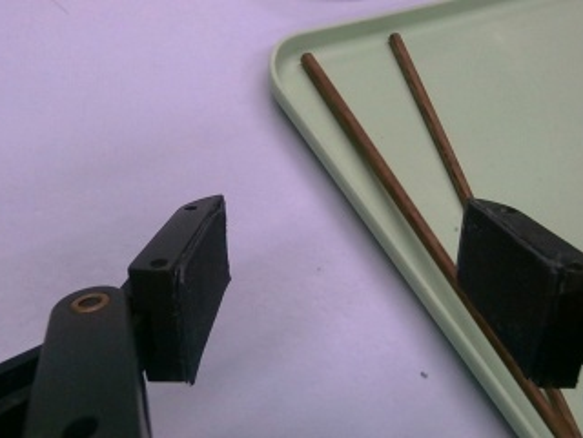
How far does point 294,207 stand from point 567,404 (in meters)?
0.138

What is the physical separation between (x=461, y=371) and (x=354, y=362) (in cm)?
4.6

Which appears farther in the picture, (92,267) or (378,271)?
(378,271)

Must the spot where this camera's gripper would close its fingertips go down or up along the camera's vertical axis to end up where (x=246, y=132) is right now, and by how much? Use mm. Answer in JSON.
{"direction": "up", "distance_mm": 43}

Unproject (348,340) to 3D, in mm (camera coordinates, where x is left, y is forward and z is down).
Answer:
(-22, 153, 47)

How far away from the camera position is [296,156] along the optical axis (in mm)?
190

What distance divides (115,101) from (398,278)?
150mm

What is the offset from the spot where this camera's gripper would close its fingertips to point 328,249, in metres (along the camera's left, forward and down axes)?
(-0.003, 0.059, 0.011)

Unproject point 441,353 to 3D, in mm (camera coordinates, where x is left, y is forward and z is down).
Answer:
(-61, 158, 54)

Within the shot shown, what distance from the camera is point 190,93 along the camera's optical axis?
19.4cm

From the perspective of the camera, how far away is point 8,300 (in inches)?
5.32

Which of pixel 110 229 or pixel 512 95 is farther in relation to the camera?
pixel 512 95

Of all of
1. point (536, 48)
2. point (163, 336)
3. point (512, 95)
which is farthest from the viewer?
point (536, 48)

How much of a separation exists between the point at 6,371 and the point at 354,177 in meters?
0.151

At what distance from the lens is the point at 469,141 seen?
0.711 ft

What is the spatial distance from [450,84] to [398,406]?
18.6 cm

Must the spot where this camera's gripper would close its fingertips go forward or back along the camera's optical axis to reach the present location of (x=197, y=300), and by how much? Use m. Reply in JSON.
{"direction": "back", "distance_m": 0.033}

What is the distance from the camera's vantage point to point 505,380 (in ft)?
0.508

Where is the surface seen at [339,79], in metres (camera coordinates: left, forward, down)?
(-0.027, 0.216, -0.076)

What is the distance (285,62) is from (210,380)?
15.8 cm

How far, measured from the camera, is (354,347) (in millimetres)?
152

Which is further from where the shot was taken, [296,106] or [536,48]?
[536,48]

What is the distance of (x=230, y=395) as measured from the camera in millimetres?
135

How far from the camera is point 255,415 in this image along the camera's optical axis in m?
0.134

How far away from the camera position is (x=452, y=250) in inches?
7.07

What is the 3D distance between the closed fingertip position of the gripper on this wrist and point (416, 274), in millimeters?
67

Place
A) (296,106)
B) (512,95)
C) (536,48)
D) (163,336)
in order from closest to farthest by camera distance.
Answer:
(163,336), (296,106), (512,95), (536,48)
